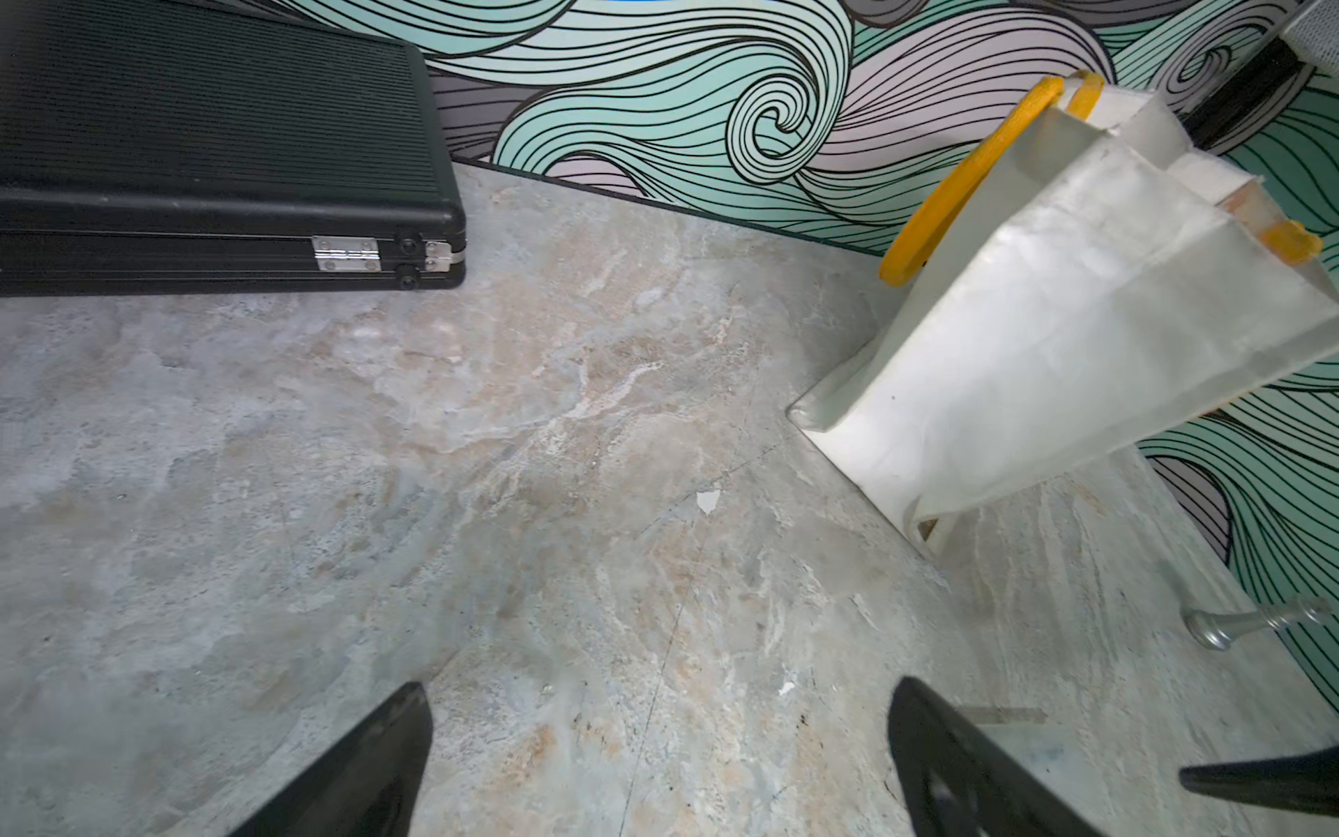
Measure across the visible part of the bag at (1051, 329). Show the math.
Actual size ≈ 17.7 cm
Edges: (924, 205), (1156, 431)
Size in pixels = √((1156 − 924)² + (431 − 205)²) = 324 px
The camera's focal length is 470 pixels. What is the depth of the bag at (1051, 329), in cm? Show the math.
Depth = focal length × actual size / size in pixels = 470 × 17.7 / 324 = 25.7 cm
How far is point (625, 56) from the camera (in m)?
0.410
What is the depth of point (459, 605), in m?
0.237
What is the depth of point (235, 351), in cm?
27.0
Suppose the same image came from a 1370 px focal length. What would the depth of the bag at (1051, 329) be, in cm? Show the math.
Depth = focal length × actual size / size in pixels = 1370 × 17.7 / 324 = 74.8 cm
